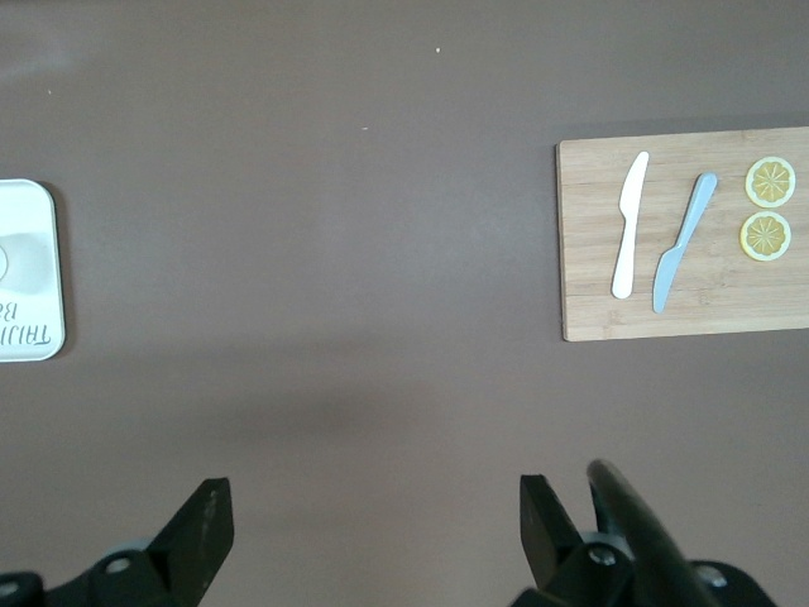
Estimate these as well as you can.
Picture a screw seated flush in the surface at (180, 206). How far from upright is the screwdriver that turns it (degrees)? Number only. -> 0
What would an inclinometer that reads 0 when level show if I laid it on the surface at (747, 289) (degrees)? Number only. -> 1
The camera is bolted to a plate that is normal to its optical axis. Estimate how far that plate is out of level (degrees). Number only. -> 3
